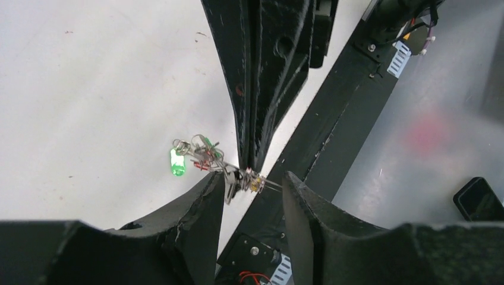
gap between jaw tips and the green-capped key located at (177, 158)?
(A) 72 millimetres
(B) 309 millimetres
(C) 191 millimetres
(D) 117 millimetres
B

